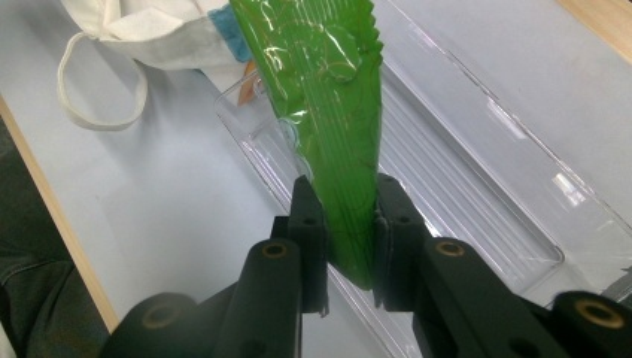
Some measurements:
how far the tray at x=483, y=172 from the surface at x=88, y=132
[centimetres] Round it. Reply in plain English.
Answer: In the real scene, the tray at x=483, y=172 and the surface at x=88, y=132 are separated by 39 centimeters, point to point.
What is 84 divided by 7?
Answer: It's 12.
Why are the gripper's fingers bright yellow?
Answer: They aren't yellow; the gripper's fingers are black.
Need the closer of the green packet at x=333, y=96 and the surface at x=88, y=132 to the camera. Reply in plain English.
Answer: In the depth comparison of the green packet at x=333, y=96 and the surface at x=88, y=132, the closer one is the green packet at x=333, y=96.
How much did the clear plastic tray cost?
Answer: The photo can't tell me that.
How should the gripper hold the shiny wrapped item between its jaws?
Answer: Hold it firmly enough that it doesn't slip, but gently so the wrapper and its contents aren't crushed.
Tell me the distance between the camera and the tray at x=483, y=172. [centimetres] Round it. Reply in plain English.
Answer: The tray at x=483, y=172 has a depth from the camera of 28 centimeters.
